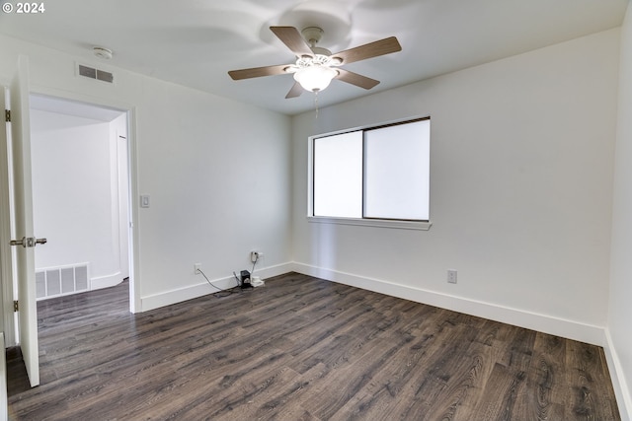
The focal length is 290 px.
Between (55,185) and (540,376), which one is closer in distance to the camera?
(540,376)

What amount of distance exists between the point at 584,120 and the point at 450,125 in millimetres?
993

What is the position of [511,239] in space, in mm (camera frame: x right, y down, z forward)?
(1743, 256, 2588)

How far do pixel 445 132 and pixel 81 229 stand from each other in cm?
454

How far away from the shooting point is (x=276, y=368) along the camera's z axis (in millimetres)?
1990

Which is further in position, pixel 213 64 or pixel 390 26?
pixel 213 64

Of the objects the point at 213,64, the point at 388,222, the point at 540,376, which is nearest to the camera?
the point at 540,376

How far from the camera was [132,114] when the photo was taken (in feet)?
9.34

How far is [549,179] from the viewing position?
7.86 ft

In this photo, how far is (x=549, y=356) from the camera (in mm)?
2100

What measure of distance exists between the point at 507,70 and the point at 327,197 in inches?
97.2

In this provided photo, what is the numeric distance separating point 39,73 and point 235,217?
2199 millimetres

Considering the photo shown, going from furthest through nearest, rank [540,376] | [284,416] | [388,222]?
[388,222]
[540,376]
[284,416]

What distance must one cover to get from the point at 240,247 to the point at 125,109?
6.50ft

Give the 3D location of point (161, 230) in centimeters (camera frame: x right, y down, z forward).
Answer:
(-164, 21, 308)

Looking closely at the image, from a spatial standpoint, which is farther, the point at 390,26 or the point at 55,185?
the point at 55,185

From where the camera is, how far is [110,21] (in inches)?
79.0

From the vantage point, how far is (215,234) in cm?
355

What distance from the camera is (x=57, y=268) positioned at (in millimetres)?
3520

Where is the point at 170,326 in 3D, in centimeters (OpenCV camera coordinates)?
(-132, 106, 262)

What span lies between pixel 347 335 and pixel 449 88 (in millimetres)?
2560

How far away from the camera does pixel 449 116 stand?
291cm

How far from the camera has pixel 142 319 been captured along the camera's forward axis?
276 cm
